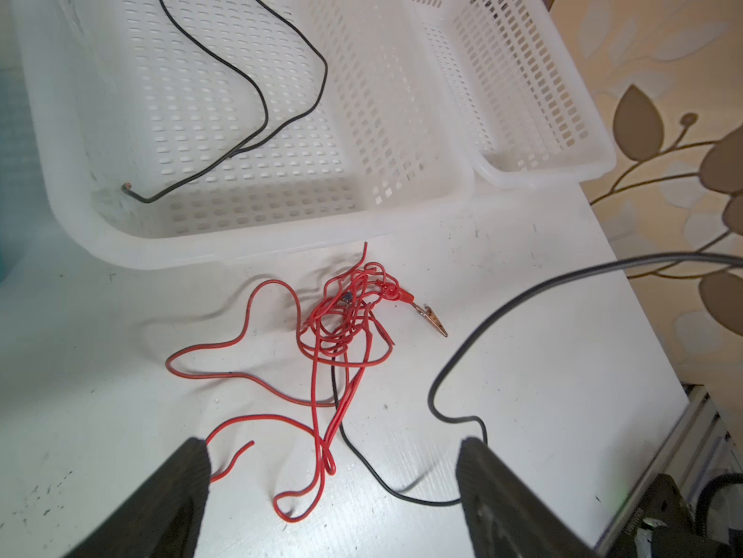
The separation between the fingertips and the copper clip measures 25 cm.
